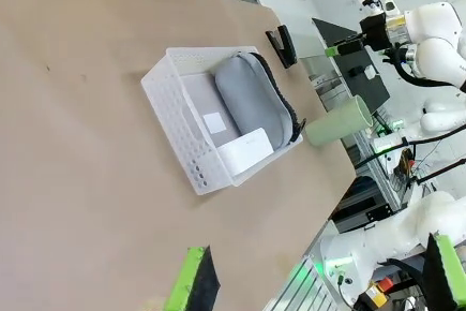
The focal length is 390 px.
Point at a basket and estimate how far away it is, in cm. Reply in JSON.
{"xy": [179, 86], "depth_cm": 50.9}
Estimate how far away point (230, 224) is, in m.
0.590
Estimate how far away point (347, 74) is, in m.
2.098
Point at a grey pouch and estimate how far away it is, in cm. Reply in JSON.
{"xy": [255, 104], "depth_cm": 70.2}
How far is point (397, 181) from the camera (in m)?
2.283
